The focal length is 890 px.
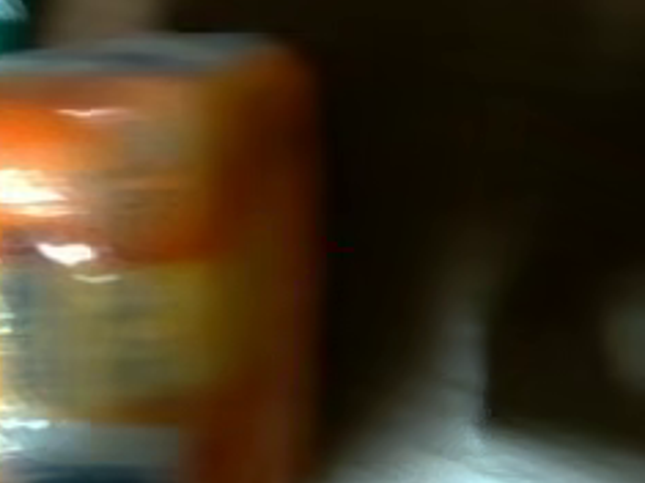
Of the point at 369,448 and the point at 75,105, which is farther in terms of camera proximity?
the point at 369,448

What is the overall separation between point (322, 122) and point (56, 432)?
52 mm

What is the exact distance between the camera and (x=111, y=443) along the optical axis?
0.07 meters

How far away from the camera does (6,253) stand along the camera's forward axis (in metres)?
0.07

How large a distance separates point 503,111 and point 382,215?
0.060 ft

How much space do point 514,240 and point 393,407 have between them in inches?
1.04

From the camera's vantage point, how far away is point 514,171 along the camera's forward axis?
10.1 cm

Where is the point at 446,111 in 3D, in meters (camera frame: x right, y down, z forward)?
(0.013, -0.014, 0.102)

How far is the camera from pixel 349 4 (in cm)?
10.4

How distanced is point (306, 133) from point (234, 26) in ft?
0.06

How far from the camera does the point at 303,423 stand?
0.372 feet

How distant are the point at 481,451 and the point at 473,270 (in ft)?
0.07

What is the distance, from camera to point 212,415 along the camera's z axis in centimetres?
7.8

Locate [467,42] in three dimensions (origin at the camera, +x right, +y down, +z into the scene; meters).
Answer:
(0.015, -0.021, 0.100)

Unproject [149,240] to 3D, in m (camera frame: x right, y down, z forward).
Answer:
(-0.014, 0.000, 0.073)

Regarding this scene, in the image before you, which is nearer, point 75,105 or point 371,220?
point 75,105

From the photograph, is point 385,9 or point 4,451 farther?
point 385,9

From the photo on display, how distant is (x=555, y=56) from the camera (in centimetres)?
9.7

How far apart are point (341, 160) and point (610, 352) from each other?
0.04m

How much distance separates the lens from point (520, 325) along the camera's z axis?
4.13 inches

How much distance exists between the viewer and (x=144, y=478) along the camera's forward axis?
0.245 ft
